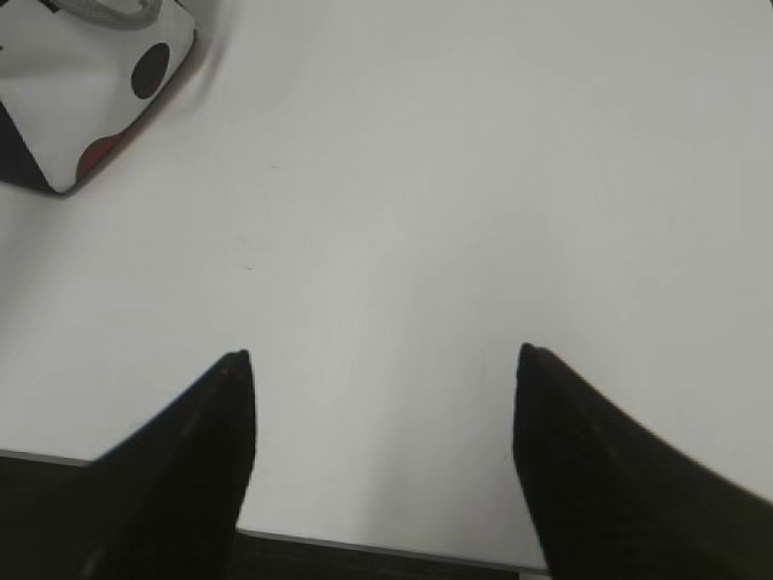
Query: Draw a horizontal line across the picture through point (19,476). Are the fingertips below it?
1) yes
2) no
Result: 2) no
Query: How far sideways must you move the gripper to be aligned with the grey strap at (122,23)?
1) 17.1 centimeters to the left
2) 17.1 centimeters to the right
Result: 1) 17.1 centimeters to the left
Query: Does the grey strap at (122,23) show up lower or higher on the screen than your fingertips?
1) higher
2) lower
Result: 1) higher
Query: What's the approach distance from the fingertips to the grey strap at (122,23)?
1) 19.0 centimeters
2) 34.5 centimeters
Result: 2) 34.5 centimeters
